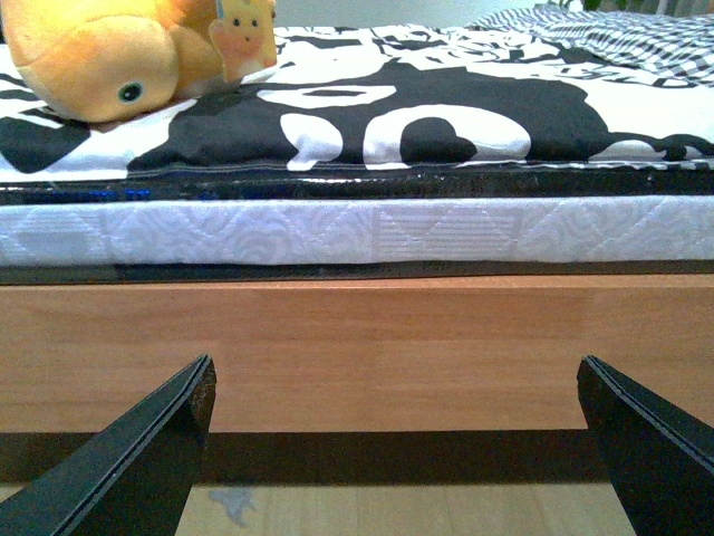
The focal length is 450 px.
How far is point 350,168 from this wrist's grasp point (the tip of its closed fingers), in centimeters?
22.4

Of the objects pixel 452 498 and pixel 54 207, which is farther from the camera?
pixel 452 498

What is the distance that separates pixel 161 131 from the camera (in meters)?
0.315

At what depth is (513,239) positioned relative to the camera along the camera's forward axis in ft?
1.036

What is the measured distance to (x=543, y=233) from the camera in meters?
0.314

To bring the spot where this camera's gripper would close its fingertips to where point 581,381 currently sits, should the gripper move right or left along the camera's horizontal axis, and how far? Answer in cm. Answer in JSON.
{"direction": "right", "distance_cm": 4.3}

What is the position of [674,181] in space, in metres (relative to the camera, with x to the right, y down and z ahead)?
(0.219, -0.063, 0.303)

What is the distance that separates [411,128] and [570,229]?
0.133 metres

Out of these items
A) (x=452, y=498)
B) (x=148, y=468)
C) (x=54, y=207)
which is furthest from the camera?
(x=452, y=498)

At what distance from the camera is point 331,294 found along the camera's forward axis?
0.313m

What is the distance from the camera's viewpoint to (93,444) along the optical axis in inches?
2.76

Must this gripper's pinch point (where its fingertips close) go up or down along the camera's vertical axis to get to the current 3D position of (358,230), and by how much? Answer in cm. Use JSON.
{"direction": "up", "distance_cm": 5.2}

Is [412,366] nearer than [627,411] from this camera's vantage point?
No

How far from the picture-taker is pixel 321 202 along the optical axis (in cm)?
29.8

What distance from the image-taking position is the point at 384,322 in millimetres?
326

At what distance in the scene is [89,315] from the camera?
0.317 m

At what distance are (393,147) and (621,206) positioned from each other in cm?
16.4

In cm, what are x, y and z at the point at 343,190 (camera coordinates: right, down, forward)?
(-0.9, -5.5, 29.6)

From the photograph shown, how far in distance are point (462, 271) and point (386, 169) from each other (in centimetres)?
9.4

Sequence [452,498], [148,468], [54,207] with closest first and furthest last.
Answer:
1. [148,468]
2. [54,207]
3. [452,498]

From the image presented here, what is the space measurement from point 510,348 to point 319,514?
1.155 ft

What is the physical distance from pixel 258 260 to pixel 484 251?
0.534 ft

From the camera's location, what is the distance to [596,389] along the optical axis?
0.092m

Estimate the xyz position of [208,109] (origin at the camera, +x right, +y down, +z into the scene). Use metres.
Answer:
(-0.112, -0.123, 0.332)

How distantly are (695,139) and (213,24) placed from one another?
36.7cm

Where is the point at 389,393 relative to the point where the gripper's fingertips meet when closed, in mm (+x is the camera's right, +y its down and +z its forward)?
(19, 76, 261)
